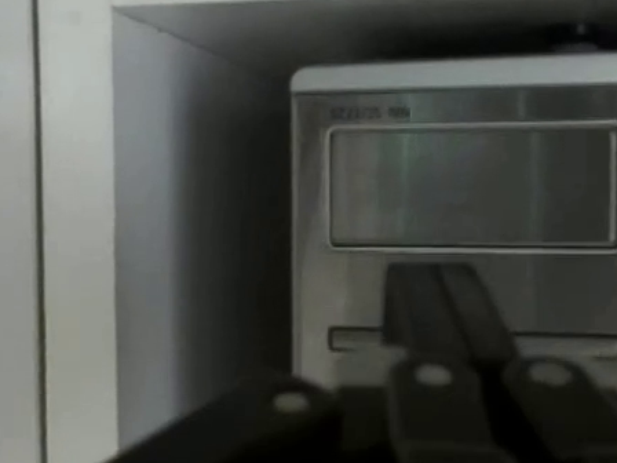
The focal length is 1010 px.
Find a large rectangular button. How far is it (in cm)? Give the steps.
Pixel: (475, 189)
Endpoints: (477, 124), (477, 248)
Apparent size = 248 - 124 = 124 px
Real size ≈ 3.0 cm
Depth = focal length · real size / apparent size = 1010 · 3.0 / 124 = 24.4 cm
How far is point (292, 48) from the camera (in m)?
0.298
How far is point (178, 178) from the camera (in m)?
0.288
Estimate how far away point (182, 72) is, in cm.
28.7
